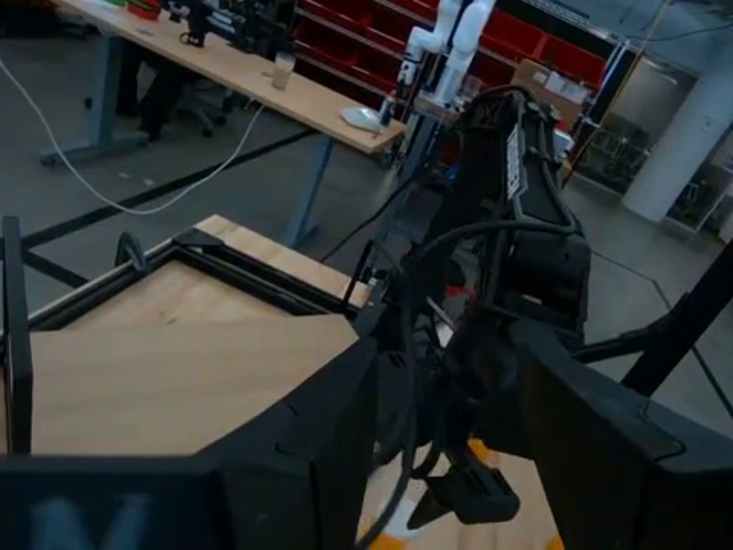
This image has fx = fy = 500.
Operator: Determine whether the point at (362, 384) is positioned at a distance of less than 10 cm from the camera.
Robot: yes
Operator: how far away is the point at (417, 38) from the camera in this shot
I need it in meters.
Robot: 2.176 m
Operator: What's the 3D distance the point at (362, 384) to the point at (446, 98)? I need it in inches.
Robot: 93.7 in
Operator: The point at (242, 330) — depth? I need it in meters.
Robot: 0.650 m
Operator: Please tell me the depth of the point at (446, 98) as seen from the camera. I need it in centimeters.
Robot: 227.8 cm
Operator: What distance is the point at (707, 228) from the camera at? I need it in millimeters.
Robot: 5102 mm
